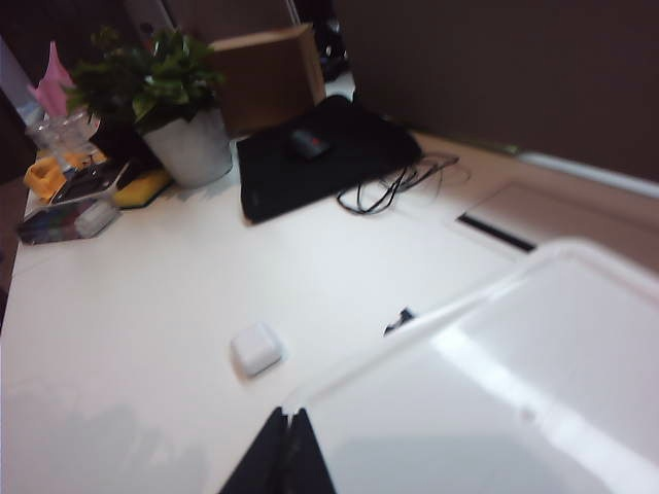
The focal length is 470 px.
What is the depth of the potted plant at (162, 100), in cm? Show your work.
Physical size: about 18.4 cm
Endpoints: (140, 133), (202, 43)
Size in pixels = sqrt((202 - 140)^2 + (133 - 43)^2) = 109 px
Distance = focal length * physical size / size in pixels = 470 * 18.4 / 109 = 79.3 cm
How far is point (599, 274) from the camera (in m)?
0.210
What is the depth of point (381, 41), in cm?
71.5
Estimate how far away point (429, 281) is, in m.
0.476
